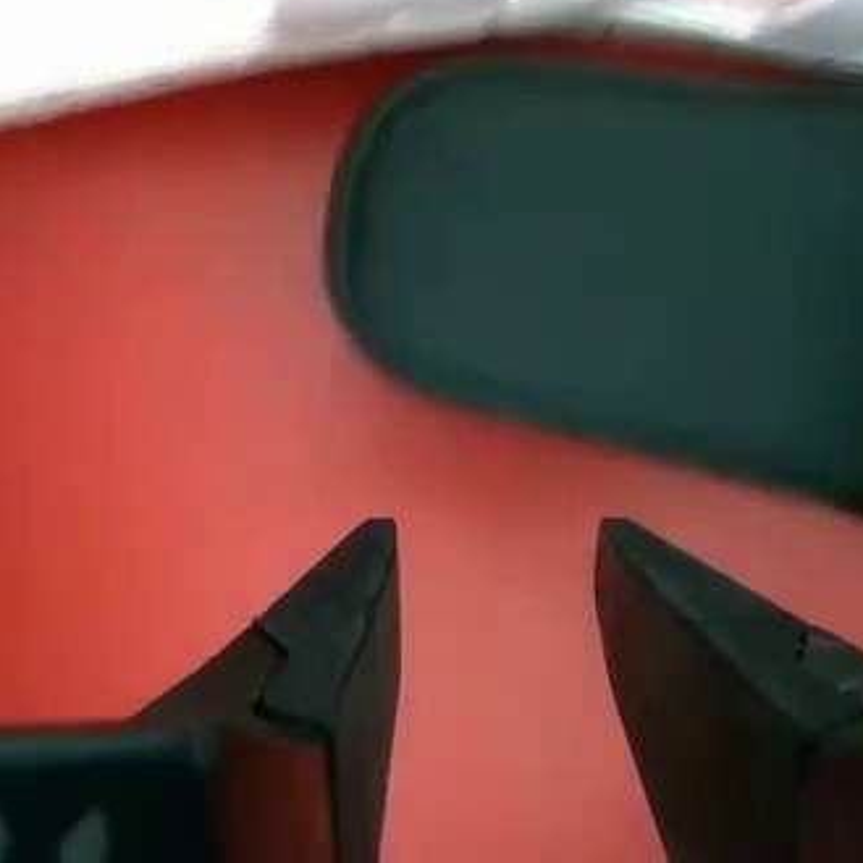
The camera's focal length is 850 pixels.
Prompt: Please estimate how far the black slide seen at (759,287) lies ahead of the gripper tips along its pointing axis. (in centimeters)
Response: Approximately 7.6 cm.

